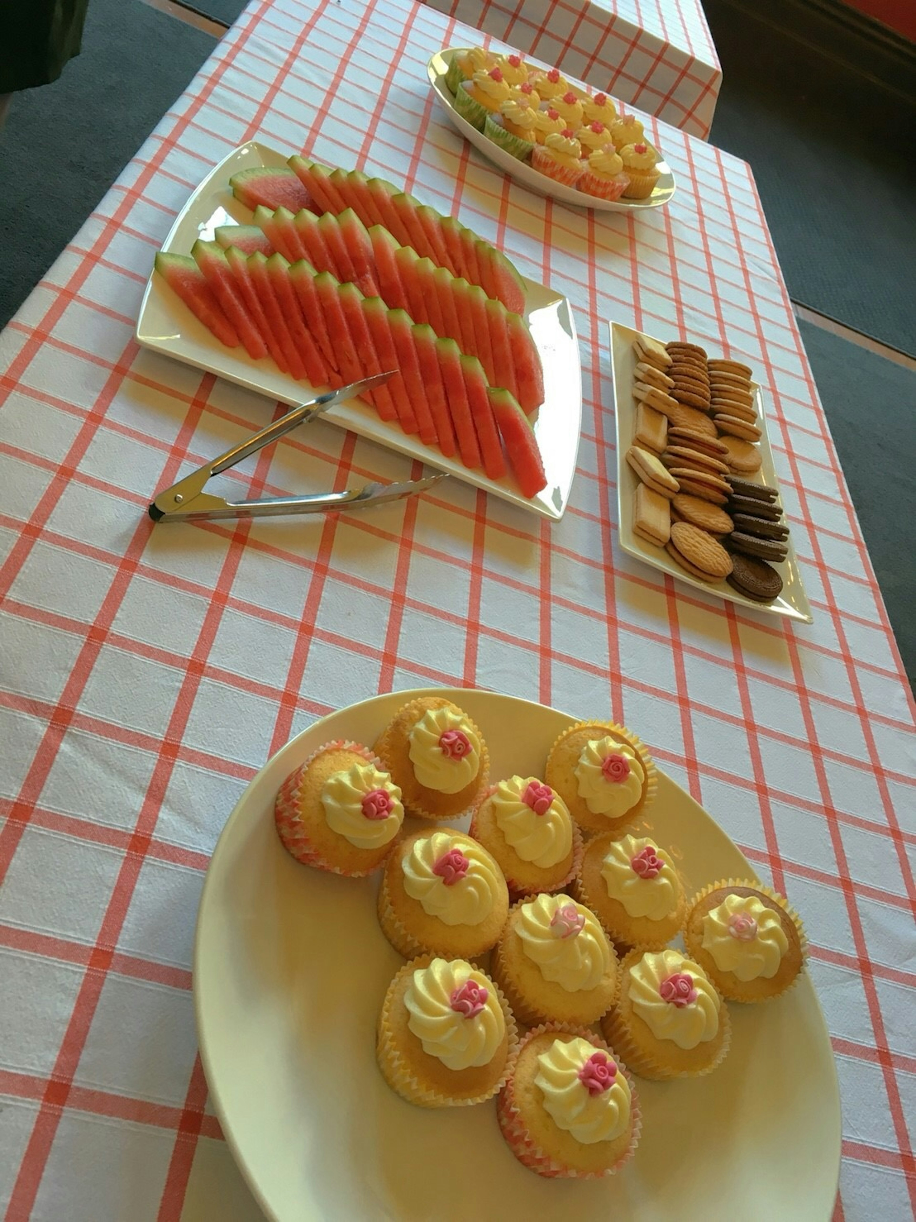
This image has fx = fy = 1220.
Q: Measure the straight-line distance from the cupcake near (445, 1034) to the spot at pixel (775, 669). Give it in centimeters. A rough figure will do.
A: 41 cm
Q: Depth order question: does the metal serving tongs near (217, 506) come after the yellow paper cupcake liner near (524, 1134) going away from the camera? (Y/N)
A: Y
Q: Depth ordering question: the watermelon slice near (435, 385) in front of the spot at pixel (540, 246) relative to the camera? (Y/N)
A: Y
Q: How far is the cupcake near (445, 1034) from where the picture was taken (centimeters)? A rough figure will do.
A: 59 cm
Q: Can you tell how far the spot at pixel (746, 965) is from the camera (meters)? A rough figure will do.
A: 0.67 m
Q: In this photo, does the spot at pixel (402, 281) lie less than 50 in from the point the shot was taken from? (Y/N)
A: Y
